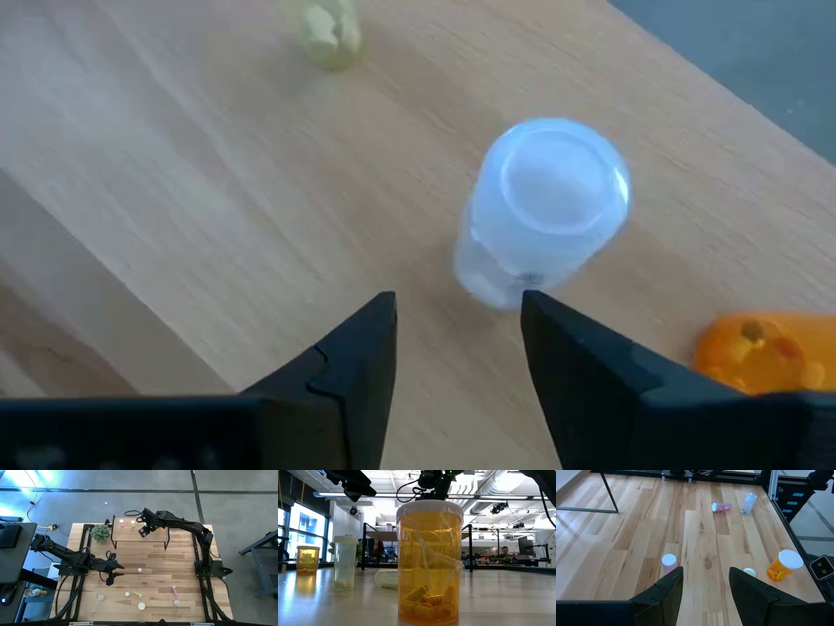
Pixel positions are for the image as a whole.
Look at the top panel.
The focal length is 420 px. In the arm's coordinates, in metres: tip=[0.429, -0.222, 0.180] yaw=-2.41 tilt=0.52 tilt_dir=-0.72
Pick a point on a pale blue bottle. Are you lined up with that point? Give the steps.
Pale blue bottle: pixel (542, 209)
Going straight down, the gripper lands at: (464, 306)
Offset right in the picture ≈ 0.016 m
Offset up in the picture ≈ 0.021 m
Picture right, in the arm's axes = (cos(yaw), sin(yaw)) = (cos(-2.41), sin(-2.41)) = (-0.744, -0.668)
Picture up, in the arm's axes = (-sin(yaw), cos(yaw)) = (0.668, -0.744)
Move = offset right · picture right + offset up · picture up = 0.016 · (-0.744, -0.668) + 0.021 · (0.668, -0.744) = (0.002, -0.026) m
New position = tip + move = (0.429, -0.222) + (0.002, -0.026) = (0.431, -0.248) m
Distance to move = √(0.002² + (-0.026)²) = 0.026 m
Lined up (within 0.02 m)? 0.026 ≥ 0.02, so no
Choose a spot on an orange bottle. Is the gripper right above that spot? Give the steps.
Orange bottle: pixel (751, 350)
Going straight down, the gripper lands at: (464, 306)
Offset right in the picture ≈ 0.089 m
Offset up in the picture ≈ -0.013 m
Picture right, in the arm's axes = (cos(yaw), sin(yaw)) = (cos(-2.41), sin(-2.41)) = (-0.744, -0.668)
Picture up, in the arm's axes = (-sin(yaw), cos(yaw)) = (0.668, -0.744)
Move = offset right · picture right + offset up · picture up = 0.089 · (-0.744, -0.668) + (-0.013) · (0.668, -0.744) = (-0.075, -0.050) m
New position = tip + move = (0.429, -0.222) + (-0.075, -0.050) = (0.354, -0.272) m
Distance to move = √((-0.075)² + (-0.050)²) = 0.090 m
Lined up (within 0.02 m)? 0.090 ≥ 0.02, so no
